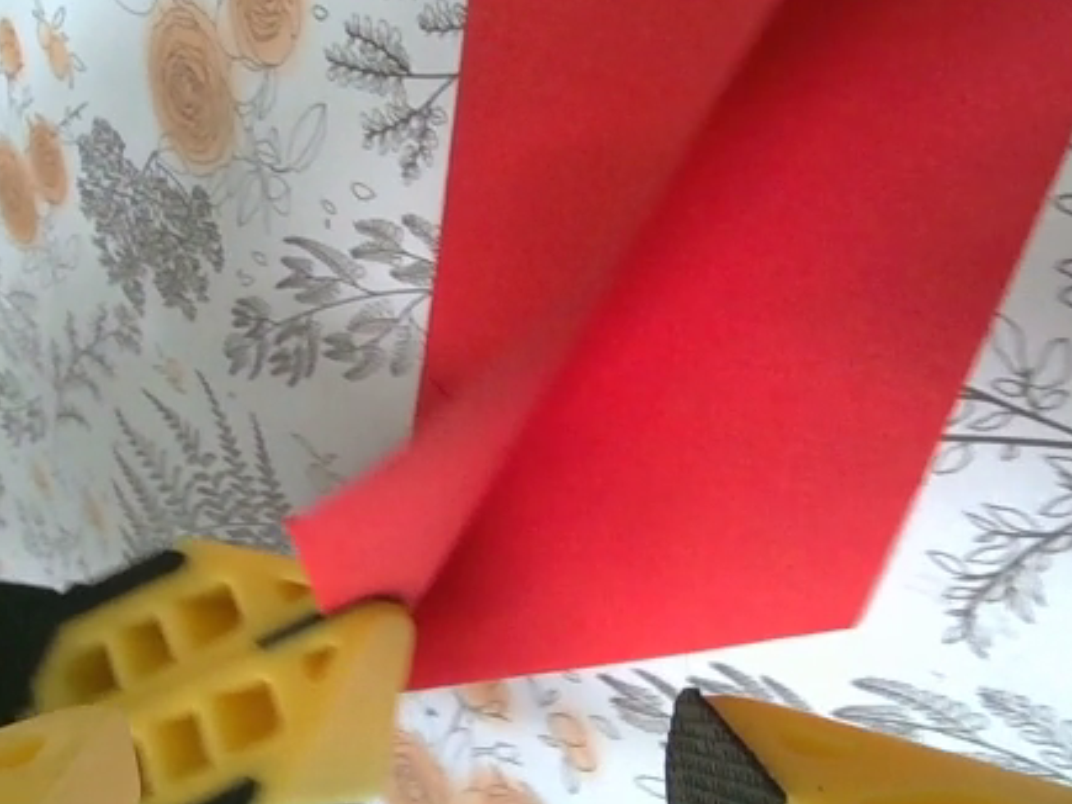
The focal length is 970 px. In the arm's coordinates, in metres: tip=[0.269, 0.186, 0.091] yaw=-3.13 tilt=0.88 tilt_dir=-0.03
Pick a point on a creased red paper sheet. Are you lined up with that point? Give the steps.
Creased red paper sheet: pixel (693, 469)
Going straight down, the gripper lands at: (822, 476)
Error right in the image ≈ -0.019 m
Error up in the image ≈ -0.006 m
Image right, in the arm's axes = (cos(yaw), sin(yaw)) = (cos(-3.13), sin(-3.13)) = (-1.000, -0.012)
Image up, in the arm's axes = (-sin(yaw), cos(yaw)) = (0.012, -1.000)
Move = error right × image right + error up × image up = -0.019 × (-1.000, -0.012) + (-0.006) × (0.012, -1.000) = (0.019, 0.006) m
Target = tip + move = (0.269, 0.186) + (0.019, 0.006) = (0.288, 0.192) m
Distance to move = √(0.019² + 0.006²) = 0.01992 m
Lined up (within 0.02 m)? 0.01992 < 0.02, so yes
